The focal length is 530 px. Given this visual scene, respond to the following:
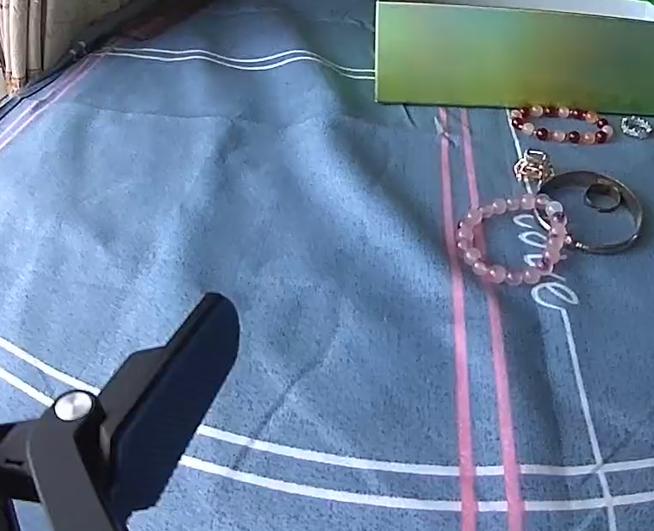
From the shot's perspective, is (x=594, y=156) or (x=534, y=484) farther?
(x=594, y=156)

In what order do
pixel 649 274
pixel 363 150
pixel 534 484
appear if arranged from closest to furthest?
1. pixel 534 484
2. pixel 649 274
3. pixel 363 150

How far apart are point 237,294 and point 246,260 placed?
21mm

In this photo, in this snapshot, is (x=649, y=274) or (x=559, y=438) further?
(x=649, y=274)

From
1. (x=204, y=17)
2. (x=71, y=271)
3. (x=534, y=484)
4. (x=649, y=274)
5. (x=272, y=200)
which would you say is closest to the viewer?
(x=534, y=484)

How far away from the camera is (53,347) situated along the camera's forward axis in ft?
0.69

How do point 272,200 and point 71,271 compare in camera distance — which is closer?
point 71,271

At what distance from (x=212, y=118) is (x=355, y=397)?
0.757ft

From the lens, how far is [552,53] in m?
0.30

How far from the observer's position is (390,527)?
151mm

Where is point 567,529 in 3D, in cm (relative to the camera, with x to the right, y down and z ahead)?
(6.8, 8.8, 14.0)

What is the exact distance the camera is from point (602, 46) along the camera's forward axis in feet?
0.95

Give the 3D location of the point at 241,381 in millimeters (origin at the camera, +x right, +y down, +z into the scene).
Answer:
(-33, 44, 196)

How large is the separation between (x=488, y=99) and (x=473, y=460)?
251mm

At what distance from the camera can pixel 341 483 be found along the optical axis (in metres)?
0.16

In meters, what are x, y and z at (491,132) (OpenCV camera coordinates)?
(0.103, -0.083, 0.313)

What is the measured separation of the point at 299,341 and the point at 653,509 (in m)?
0.14

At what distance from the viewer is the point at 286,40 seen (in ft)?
1.41

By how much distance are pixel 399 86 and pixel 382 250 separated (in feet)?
0.48

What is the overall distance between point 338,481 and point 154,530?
0.06 metres

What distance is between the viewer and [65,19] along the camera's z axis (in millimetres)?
416

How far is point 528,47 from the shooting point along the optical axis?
299mm

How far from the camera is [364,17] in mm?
486
